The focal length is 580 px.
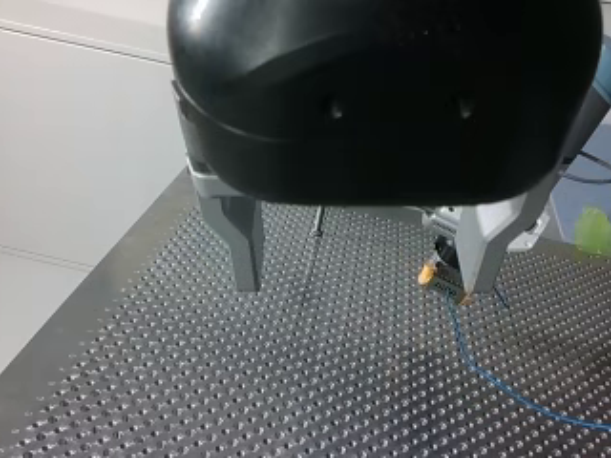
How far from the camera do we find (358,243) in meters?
0.884

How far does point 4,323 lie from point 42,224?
0.993ft

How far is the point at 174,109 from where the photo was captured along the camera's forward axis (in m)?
1.478

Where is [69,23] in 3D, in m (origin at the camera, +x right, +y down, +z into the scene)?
(-0.557, -0.485, 1.411)

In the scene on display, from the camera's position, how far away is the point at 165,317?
664 millimetres

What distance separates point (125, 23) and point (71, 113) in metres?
0.292

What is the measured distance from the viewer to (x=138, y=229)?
0.811 metres

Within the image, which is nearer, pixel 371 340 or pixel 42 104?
pixel 371 340

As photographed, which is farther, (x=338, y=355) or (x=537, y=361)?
(x=537, y=361)

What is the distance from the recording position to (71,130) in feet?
5.102

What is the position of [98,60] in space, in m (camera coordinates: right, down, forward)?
(-0.501, -0.409, 1.439)

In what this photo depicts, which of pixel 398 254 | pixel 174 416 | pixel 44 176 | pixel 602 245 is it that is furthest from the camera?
pixel 44 176

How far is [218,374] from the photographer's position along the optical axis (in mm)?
601

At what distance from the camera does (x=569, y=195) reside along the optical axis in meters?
1.141

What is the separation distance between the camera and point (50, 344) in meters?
0.599

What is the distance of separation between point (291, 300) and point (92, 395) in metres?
0.266

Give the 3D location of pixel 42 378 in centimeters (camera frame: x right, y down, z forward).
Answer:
(-25.1, 14.3, 55.9)

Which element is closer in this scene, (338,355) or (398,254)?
(338,355)

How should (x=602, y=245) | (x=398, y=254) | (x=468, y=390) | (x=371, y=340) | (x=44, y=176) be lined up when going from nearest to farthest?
1. (x=468, y=390)
2. (x=371, y=340)
3. (x=398, y=254)
4. (x=602, y=245)
5. (x=44, y=176)

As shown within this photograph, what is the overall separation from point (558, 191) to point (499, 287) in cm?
40.5

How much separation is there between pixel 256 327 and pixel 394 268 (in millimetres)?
255

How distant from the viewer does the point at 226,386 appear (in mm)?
588

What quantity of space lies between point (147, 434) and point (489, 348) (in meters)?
0.419
